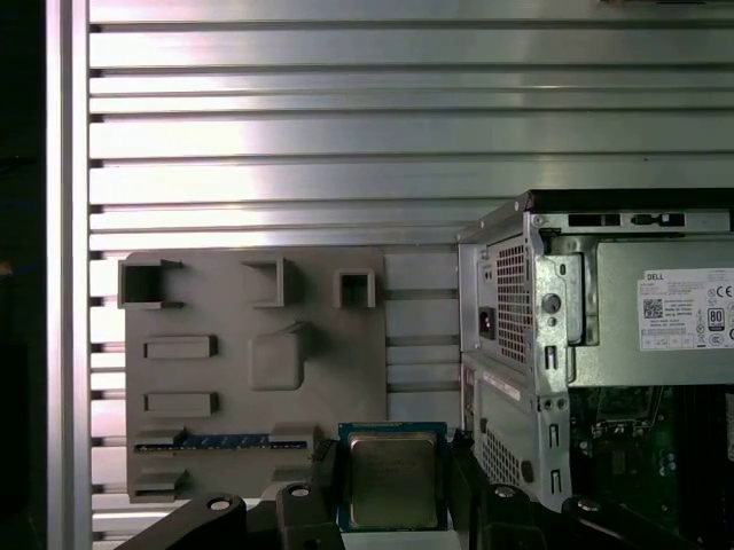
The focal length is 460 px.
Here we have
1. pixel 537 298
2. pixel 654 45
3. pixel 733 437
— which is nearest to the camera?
pixel 537 298

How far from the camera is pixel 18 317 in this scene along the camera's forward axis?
4.010 feet

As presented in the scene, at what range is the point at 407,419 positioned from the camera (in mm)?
390

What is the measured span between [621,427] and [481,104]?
30.1 cm

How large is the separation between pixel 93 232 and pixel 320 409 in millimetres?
250

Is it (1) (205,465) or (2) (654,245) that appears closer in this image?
(2) (654,245)

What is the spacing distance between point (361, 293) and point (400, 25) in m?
0.241

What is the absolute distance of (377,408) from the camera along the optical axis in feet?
1.263

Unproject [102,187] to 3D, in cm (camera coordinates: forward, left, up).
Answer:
(39.2, 22.9, 8.2)

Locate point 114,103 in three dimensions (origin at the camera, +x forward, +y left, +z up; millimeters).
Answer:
(394, 220, 156)

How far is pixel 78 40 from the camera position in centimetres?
39.4

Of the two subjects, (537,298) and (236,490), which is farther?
(236,490)

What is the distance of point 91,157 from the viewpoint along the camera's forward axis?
0.393 m

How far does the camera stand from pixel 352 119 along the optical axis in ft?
1.304

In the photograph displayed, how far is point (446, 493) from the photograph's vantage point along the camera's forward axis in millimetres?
147

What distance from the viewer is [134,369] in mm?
380

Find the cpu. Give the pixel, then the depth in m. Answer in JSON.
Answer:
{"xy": [392, 479], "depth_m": 0.152}

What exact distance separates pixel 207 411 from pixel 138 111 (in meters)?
0.266
